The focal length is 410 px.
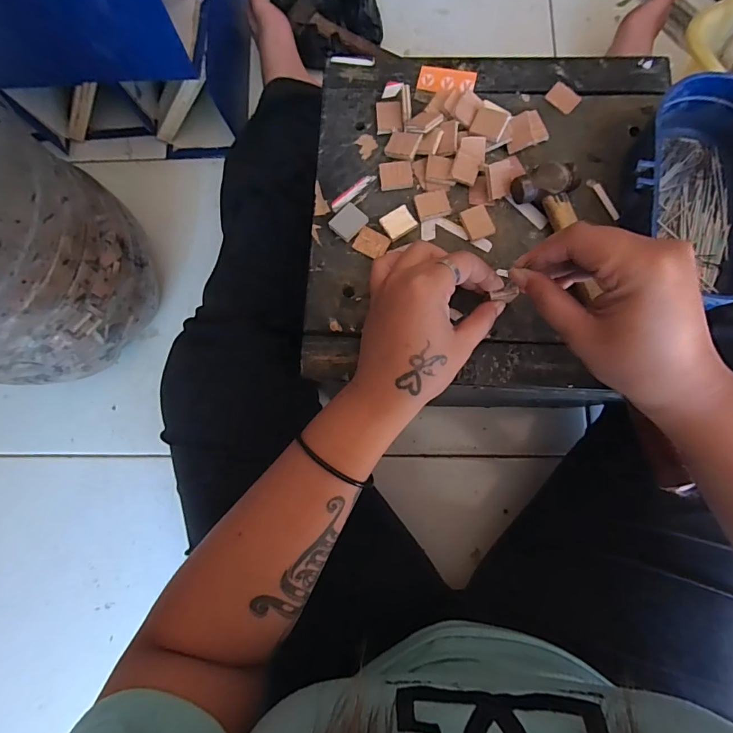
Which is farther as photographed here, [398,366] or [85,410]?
[85,410]

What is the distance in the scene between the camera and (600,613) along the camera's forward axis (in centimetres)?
32.0

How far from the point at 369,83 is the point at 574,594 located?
17.71 inches

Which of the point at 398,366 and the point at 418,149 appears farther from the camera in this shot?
the point at 418,149

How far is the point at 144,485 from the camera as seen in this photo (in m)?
0.498

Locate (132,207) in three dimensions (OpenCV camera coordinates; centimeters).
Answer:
(-32.6, -22.2, 57.5)

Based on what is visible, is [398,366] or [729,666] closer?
[398,366]

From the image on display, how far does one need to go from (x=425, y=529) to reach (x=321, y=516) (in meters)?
0.262

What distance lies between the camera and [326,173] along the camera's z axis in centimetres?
32.7

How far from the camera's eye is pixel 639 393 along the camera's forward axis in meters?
0.216

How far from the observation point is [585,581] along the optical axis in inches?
13.05

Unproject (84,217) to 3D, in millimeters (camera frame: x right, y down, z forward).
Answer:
(-266, -140, 389)

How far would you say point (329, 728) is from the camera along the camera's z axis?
0.169m

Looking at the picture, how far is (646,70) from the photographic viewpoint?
33.0 cm

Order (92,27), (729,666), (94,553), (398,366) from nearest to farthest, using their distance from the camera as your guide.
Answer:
(398,366) < (729,666) < (92,27) < (94,553)

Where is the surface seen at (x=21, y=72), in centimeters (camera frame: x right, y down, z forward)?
(-41.7, -35.5, 49.9)

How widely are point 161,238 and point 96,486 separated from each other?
1.070 feet

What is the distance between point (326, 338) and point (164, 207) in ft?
1.350

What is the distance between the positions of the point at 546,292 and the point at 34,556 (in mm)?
632

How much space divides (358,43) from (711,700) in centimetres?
77.2

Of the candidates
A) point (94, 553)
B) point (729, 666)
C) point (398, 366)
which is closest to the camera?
point (398, 366)

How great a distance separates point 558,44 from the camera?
0.572 meters

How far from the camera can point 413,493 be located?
47.8cm
